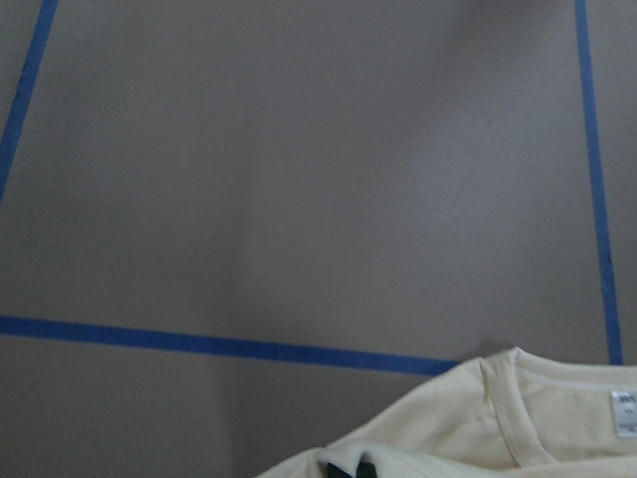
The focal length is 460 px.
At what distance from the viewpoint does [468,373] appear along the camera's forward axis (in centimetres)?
27.1

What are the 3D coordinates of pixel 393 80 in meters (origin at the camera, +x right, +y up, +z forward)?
(0.052, 0.113, 0.323)

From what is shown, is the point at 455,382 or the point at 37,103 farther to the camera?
the point at 37,103

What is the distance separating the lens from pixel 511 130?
0.322 m

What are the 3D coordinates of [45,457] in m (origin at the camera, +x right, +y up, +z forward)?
(-0.140, -0.110, 0.235)

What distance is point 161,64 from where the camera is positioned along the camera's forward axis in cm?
30.6

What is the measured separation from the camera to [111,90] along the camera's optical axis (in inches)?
11.68

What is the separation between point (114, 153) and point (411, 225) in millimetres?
190

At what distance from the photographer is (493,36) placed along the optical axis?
1.122ft

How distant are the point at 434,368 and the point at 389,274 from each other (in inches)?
2.39

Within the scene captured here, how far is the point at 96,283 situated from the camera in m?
0.263

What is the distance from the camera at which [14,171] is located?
276 millimetres

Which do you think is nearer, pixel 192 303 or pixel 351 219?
pixel 192 303

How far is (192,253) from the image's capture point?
0.896 ft

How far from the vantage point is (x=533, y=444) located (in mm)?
263

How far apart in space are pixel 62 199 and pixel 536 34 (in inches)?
13.76

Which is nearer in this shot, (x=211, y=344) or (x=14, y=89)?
(x=211, y=344)

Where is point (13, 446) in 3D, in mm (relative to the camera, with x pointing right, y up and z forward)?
(-157, -105, 235)

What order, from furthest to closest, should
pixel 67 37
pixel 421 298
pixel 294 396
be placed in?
pixel 67 37, pixel 421 298, pixel 294 396

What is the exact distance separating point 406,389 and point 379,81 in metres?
0.204

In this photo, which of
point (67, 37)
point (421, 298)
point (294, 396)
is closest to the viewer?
point (294, 396)

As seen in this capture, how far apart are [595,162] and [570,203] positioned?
0.039 meters

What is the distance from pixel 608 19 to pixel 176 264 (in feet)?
1.219
